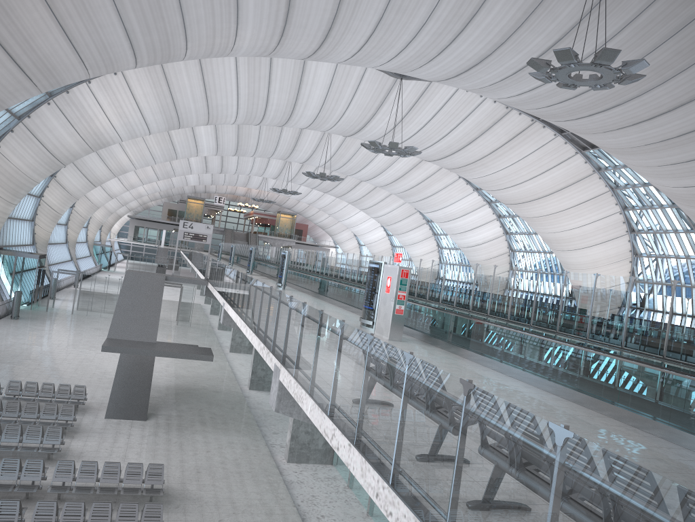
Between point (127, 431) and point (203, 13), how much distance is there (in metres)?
15.7

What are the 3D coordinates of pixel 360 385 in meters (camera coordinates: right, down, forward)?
(0.13, 1.18, 5.74)

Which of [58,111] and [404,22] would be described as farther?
[58,111]

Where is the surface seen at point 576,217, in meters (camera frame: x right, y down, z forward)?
(18.76, -3.59, 49.30)

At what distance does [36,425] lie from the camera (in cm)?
1707

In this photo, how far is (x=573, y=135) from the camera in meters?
42.5

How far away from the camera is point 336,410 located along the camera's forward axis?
633cm

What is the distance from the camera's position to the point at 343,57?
2935cm

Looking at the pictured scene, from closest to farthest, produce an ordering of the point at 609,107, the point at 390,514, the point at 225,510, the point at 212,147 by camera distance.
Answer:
the point at 390,514, the point at 225,510, the point at 609,107, the point at 212,147

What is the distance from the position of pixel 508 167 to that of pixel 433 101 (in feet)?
31.0

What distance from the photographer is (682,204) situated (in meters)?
37.7

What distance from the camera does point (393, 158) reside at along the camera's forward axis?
6144cm

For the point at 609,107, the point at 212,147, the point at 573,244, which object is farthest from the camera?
the point at 212,147

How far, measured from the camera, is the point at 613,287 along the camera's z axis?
1148 centimetres

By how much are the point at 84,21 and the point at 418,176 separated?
45.1 metres

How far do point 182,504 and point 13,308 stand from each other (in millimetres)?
29571

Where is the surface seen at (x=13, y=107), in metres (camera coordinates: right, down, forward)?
(-18.45, -8.50, 33.29)

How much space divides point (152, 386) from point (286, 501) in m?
12.6

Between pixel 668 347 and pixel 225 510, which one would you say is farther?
pixel 225 510

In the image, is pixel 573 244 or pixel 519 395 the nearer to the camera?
pixel 519 395

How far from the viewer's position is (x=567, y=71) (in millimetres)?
20492

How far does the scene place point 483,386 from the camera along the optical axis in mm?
10000

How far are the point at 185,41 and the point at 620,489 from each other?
25861mm
